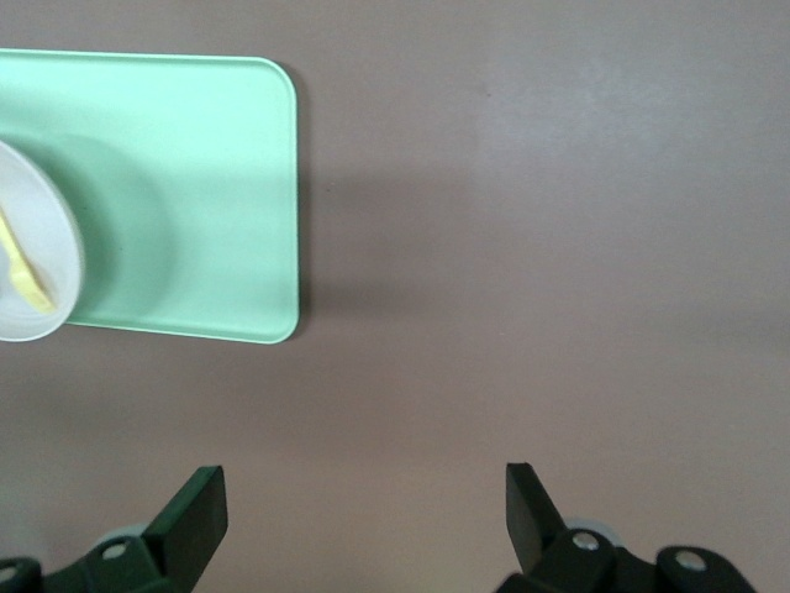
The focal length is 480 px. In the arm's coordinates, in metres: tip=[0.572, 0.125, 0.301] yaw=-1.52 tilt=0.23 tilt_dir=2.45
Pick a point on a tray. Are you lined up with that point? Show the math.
Tray: pixel (168, 151)
Going straight down, the gripper lands at: (434, 270)
Gap right in the picture ≈ -0.251 m
Gap up in the picture ≈ 0.113 m
Picture right, in the arm's axes = (cos(yaw), sin(yaw)) = (cos(-1.52), sin(-1.52)) = (0.051, -0.999)
Picture up, in the arm's axes = (-sin(yaw), cos(yaw)) = (0.999, 0.051)
Move = gap right × picture right + gap up × picture up = -0.251 × (0.051, -0.999) + 0.113 × (0.999, 0.051) = (0.100, 0.257) m
New position = tip + move = (0.572, 0.125) + (0.100, 0.257) = (0.672, 0.382) m
Distance to move = √(0.100² + 0.257²) = 0.276 m
Lined up (within 0.02 m)? 0.276 ≥ 0.02, so no
